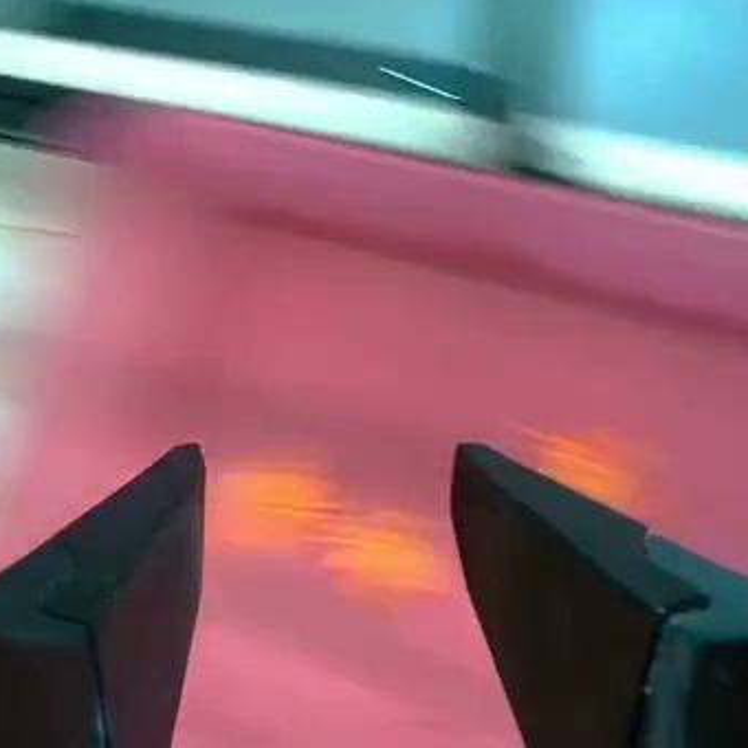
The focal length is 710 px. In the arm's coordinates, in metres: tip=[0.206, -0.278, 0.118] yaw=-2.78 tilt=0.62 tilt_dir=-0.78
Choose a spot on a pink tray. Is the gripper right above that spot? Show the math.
Pink tray: pixel (353, 306)
Where the gripper would land: (414, 482)
Error right in the image ≈ -0.017 m
Error up in the image ≈ 0.056 m
Image right, in the arm's axes = (cos(yaw), sin(yaw)) = (cos(-2.78), sin(-2.78)) = (-0.935, -0.354)
Image up, in the arm's axes = (-sin(yaw), cos(yaw)) = (0.354, -0.935)
Move = error right × image right + error up × image up = -0.017 × (-0.935, -0.354) + 0.056 × (0.354, -0.935) = (0.036, -0.046) m
Goal = tip + move = (0.206, -0.278) + (0.036, -0.046) = (0.242, -0.324) m
Distance to move = √(0.036² + (-0.046)²) = 0.058 m
Lined up (within 0.02 m)? 0.058 ≥ 0.02, so no
